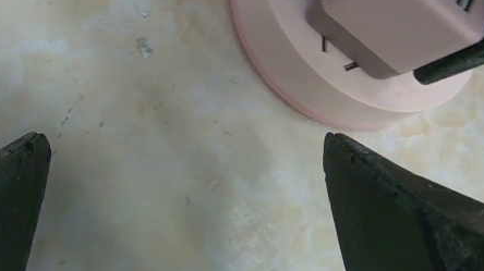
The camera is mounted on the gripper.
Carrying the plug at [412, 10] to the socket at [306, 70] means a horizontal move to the left in the frame.
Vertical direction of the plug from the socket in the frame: up
